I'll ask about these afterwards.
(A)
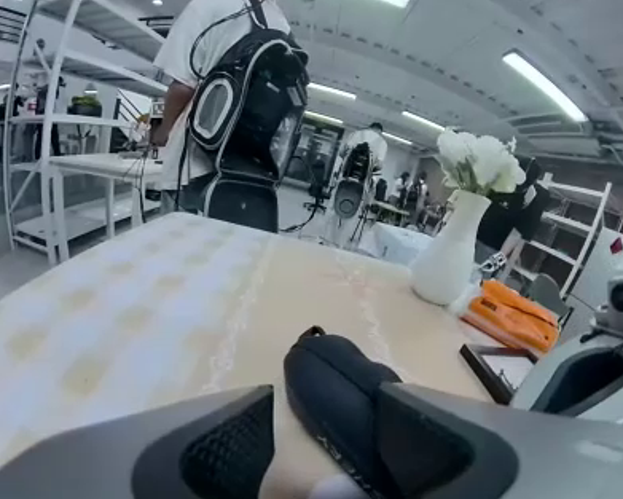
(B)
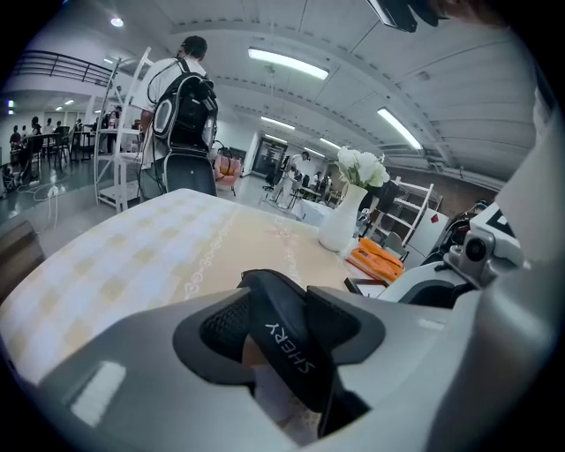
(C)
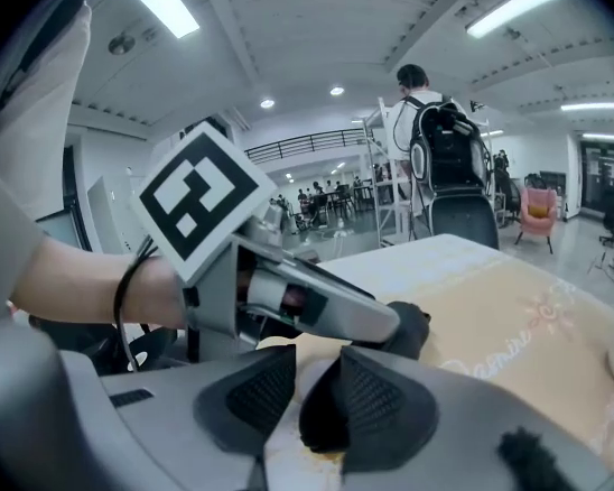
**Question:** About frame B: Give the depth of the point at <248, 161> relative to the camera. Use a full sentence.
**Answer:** The distance from the camera to the point at <248, 161> is 487.8 centimetres.

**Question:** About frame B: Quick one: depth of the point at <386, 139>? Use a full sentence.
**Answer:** The estimated depth of the point at <386, 139> from the camera is 256.7 centimetres.

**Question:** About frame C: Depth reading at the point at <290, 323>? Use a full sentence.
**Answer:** The camera sees the point at <290, 323> at a depth of 10.9 centimetres.

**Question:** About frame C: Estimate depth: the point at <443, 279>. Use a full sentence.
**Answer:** The picture puts the point at <443, 279> at a depth of 25.9 centimetres.

